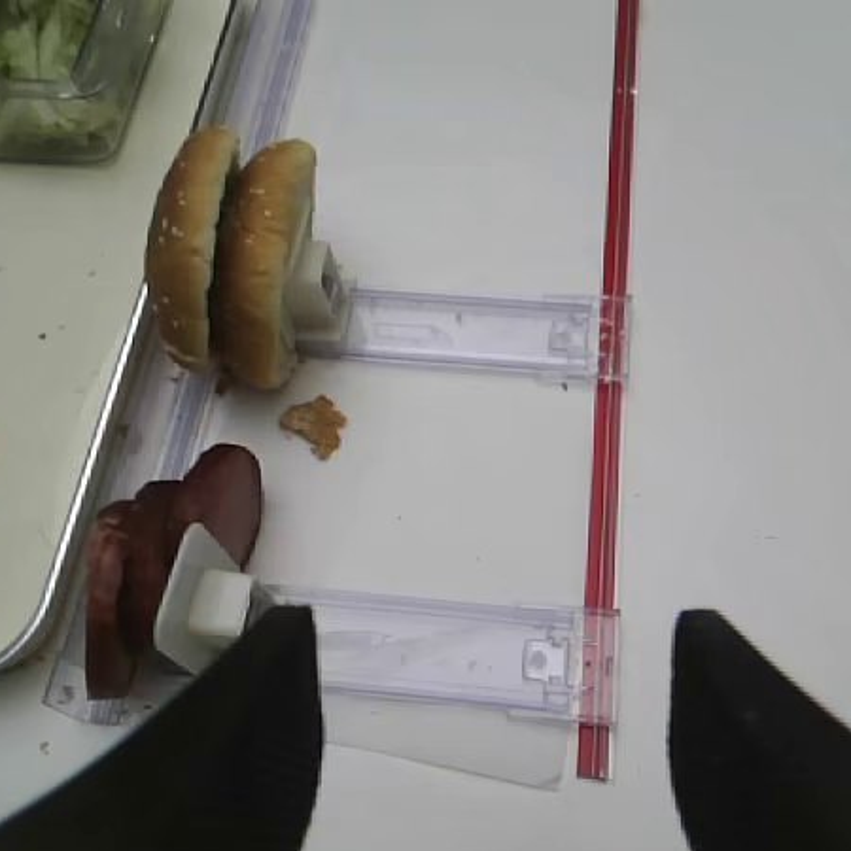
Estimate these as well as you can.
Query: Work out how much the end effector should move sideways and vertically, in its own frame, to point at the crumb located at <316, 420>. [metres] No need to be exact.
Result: left 0.07 m, down 0.06 m
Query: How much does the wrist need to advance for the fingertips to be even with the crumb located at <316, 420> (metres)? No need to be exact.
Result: approximately 0.24 m
